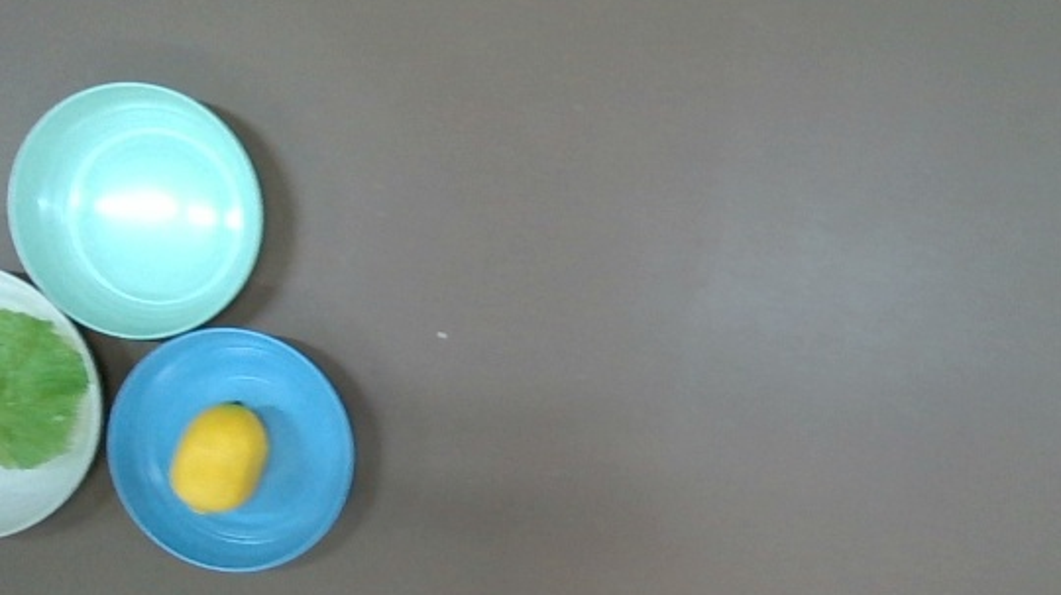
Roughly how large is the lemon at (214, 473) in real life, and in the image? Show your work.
True size ≈ 8.5 cm
Opposite edges: (200, 511), (240, 404)
Size in pixels = √((240 − 200)² + (511 − 404)²) = 114 px
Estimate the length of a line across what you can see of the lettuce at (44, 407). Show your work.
True size ≈ 11.6 cm
Opposite edges: (44, 321), (44, 462)
Size in pixels = 462 − 321 = 141 px
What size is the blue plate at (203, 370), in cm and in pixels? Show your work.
True size ≈ 19.8 cm
Opposite edges: (107, 449), (352, 449)
Size in pixels = 352 − 107 = 245 px
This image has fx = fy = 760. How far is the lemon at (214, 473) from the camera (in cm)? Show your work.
Distance = focal length × true size ÷ size in pixels = 760 × 8.5 ÷ 114 = 56.7 cm
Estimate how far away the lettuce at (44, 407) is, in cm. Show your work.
Distance = focal length × true size ÷ size in pixels = 760 × 11.6 ÷ 141 = 62.5 cm
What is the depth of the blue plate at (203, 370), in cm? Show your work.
Distance = focal length × true size ÷ size in pixels = 760 × 19.8 ÷ 245 = 61.4 cm
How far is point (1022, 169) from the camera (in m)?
0.594
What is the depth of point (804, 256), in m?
0.604
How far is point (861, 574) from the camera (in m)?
0.627
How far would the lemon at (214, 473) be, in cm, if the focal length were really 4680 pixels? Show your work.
Distance = focal length × true size ÷ size in pixels = 4680 × 8.5 ÷ 114 = 348.9 cm
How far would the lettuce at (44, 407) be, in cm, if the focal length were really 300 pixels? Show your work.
Distance = focal length × true size ÷ size in pixels = 300 × 11.6 ÷ 141 = 24.7 cm
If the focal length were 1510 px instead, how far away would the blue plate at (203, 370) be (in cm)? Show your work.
Distance = focal length × true size ÷ size in pixels = 1510 × 19.8 ÷ 245 = 122.0 cm
